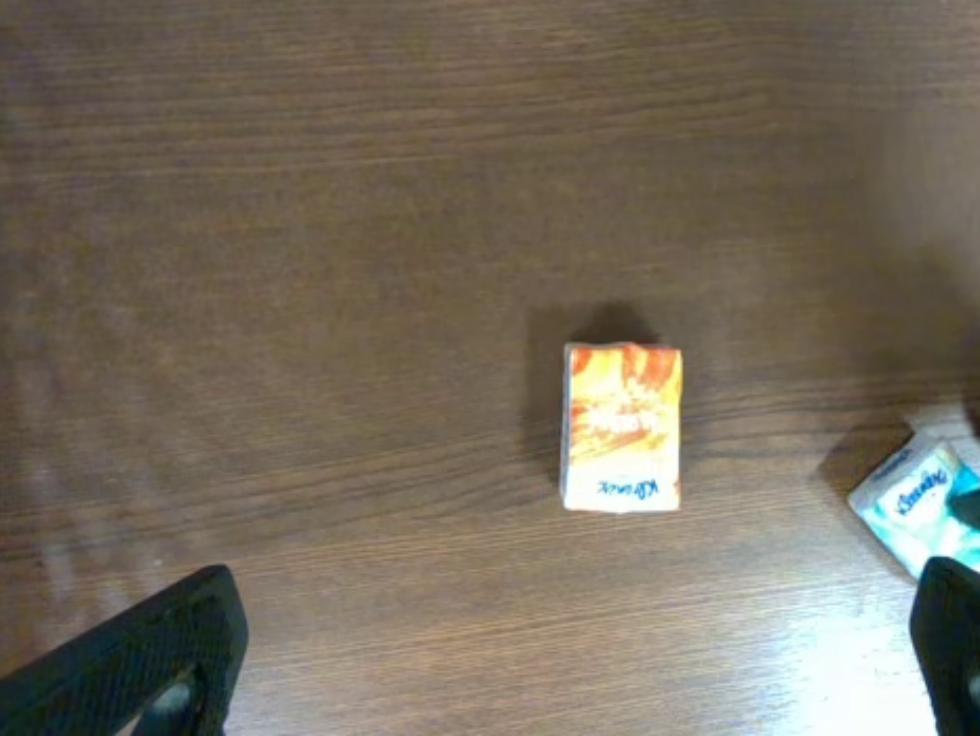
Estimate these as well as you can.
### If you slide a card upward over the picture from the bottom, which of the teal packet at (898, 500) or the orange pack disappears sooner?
the teal packet

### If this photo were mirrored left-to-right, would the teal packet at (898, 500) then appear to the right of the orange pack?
no

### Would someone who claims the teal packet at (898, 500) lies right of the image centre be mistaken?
no

